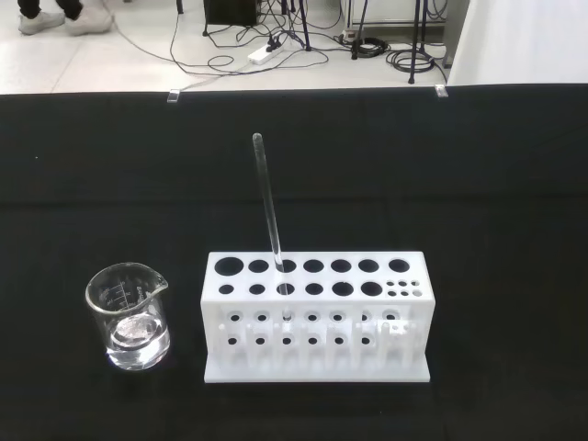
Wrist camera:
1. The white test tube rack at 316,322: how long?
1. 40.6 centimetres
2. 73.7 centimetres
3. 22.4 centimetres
3
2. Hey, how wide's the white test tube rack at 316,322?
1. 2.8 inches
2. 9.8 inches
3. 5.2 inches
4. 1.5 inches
3
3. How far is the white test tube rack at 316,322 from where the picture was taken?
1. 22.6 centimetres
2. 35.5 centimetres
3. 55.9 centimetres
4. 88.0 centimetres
3
